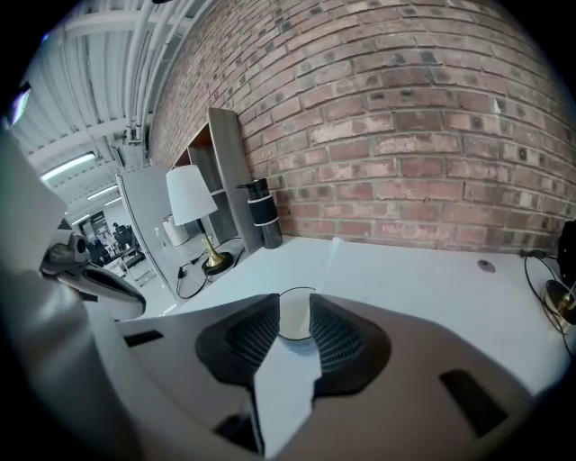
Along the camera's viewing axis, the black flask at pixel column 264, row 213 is 443 millimetres out.
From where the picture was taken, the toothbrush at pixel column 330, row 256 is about 394 millimetres away.
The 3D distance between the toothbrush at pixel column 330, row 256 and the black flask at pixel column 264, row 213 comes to 250 millimetres.
